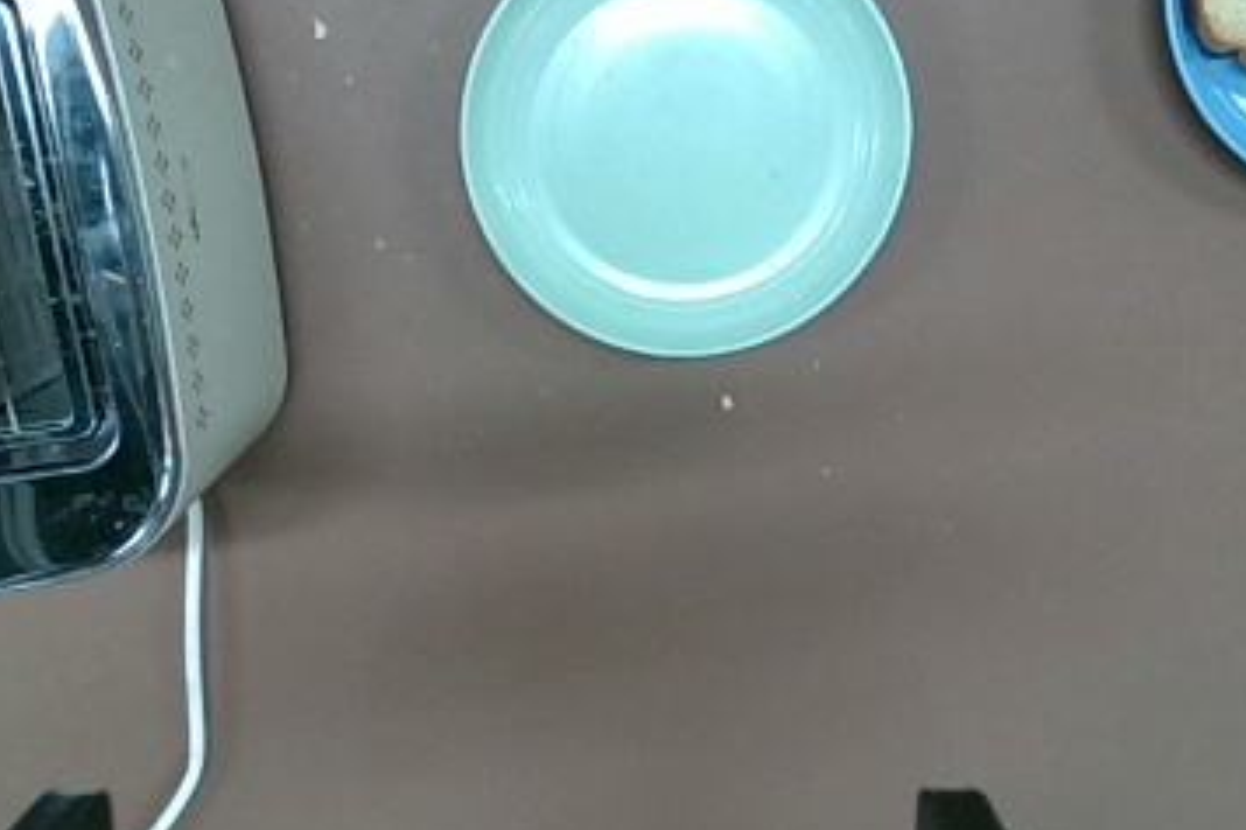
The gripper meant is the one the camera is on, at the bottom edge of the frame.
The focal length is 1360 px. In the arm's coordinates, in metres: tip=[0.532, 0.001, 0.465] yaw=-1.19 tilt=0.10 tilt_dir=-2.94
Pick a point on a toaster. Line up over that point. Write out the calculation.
Toaster: pixel (15, 29)
Where the gripper would land: (601, 251)
Gap right in the image ≈ -0.183 m
Gap up in the image ≈ 0.102 m
Image right, in the arm's axes = (cos(yaw), sin(yaw)) = (cos(-1.19), sin(-1.19)) = (0.372, -0.928)
Image up, in the arm's axes = (-sin(yaw), cos(yaw)) = (0.928, 0.372)
Move = gap right × image right + gap up × image up = -0.183 × (0.372, -0.928) + 0.102 × (0.928, 0.372) = (0.027, 0.208) m
Goal = tip + move = (0.532, 0.001) + (0.027, 0.208) = (0.559, 0.209) m
Distance to move = √(0.027² + 0.208²) = 0.210 m
Already lined up (within 0.02 m)? 0.210 ≥ 0.02, so no
